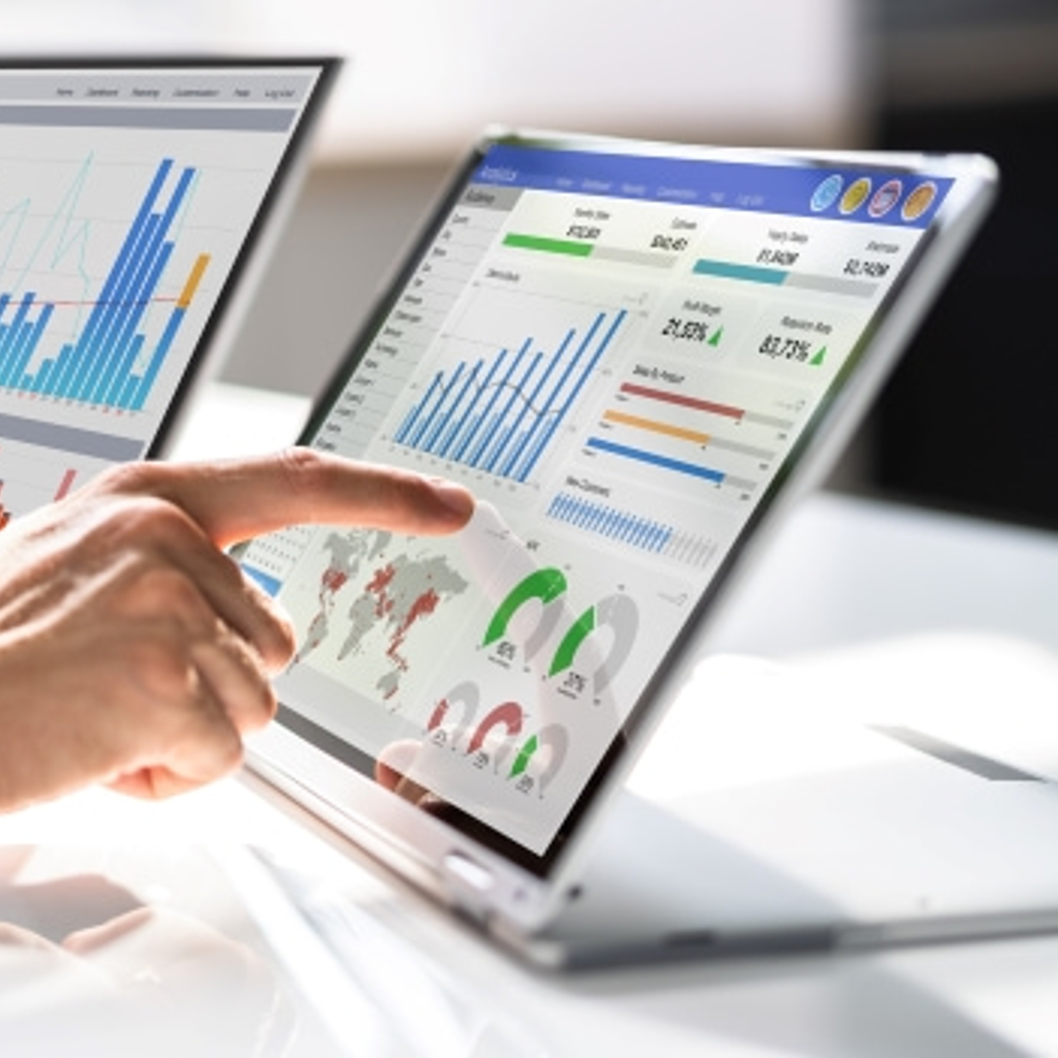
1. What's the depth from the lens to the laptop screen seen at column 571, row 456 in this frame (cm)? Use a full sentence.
The range from the camera to the laptop screen seen at column 571, row 456 is 95.8 cm.
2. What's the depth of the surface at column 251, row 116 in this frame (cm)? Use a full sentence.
The range from the camera to the surface at column 251, row 116 is 117.4 cm.
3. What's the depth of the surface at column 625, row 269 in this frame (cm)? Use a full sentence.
The range from the camera to the surface at column 625, row 269 is 98.5 cm.
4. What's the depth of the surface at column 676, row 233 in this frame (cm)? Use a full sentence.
The range from the camera to the surface at column 676, row 233 is 97.6 cm.
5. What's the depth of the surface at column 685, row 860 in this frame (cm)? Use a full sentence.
The range from the camera to the surface at column 685, row 860 is 91.1 cm.
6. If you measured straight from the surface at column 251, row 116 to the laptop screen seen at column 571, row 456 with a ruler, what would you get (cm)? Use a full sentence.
The distance separating the surface at column 251, row 116 and the laptop screen seen at column 571, row 456 is roughly 26.3 cm.
